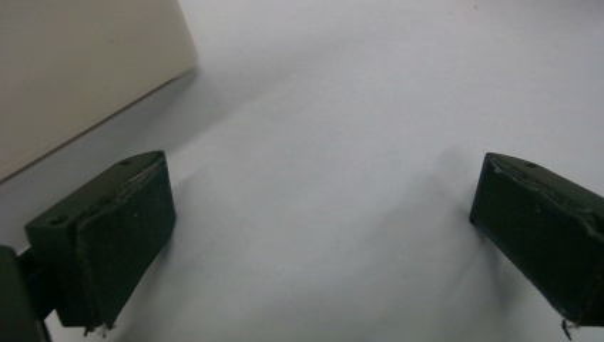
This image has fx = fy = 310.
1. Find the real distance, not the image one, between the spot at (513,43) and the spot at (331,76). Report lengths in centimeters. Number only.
8.1
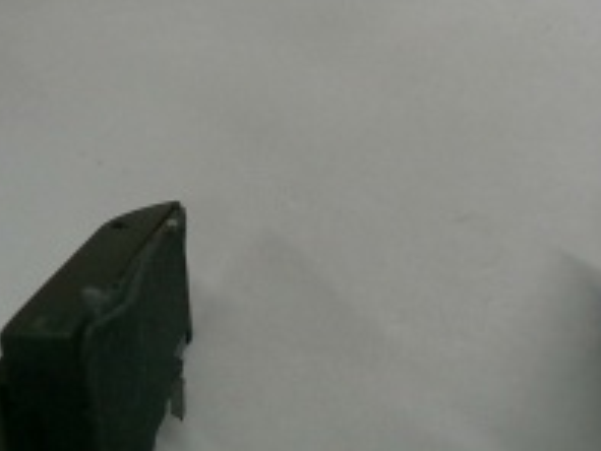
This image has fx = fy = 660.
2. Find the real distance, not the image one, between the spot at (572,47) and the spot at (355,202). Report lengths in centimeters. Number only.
6.0
